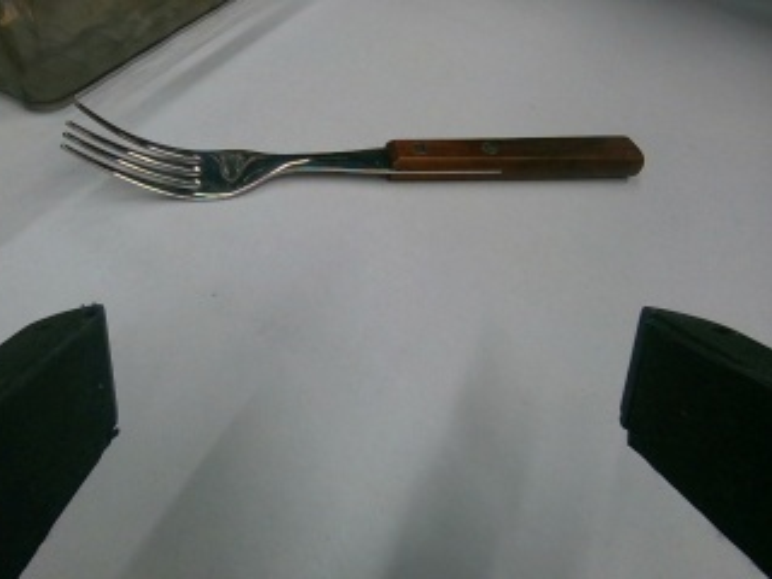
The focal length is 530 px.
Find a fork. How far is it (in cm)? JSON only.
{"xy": [353, 158], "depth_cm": 18.6}
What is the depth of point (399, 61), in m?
0.240
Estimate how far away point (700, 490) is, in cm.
7.0
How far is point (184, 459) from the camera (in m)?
0.122
